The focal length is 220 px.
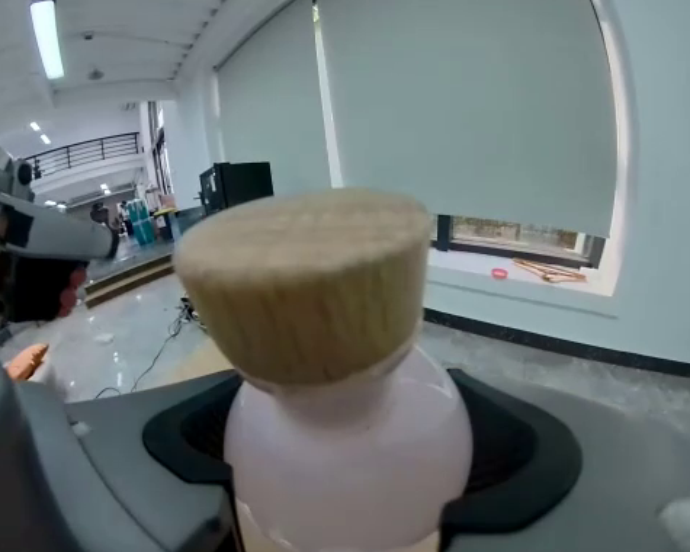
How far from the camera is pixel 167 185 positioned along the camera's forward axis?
484.8 centimetres

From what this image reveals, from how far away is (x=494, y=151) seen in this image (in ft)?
2.888

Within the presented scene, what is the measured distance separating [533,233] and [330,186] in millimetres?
1478

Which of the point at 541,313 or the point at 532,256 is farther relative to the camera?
the point at 532,256

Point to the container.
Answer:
(346, 407)

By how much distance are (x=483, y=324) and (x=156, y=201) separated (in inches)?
338.27

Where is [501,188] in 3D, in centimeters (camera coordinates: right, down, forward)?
(81.4, -44.8, 93.2)

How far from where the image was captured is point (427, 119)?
1014 mm

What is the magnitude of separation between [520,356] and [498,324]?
0.683 ft

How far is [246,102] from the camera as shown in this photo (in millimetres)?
1784

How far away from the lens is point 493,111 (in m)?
0.792

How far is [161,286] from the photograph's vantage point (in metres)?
2.165

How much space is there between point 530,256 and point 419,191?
0.770 meters

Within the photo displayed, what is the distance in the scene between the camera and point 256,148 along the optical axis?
1953 mm

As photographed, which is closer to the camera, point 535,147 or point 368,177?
point 535,147

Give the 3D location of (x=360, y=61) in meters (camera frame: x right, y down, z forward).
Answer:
(0.101, -1.391, 1.052)

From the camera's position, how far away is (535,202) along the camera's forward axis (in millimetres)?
850

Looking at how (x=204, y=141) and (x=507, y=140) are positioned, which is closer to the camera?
(x=507, y=140)
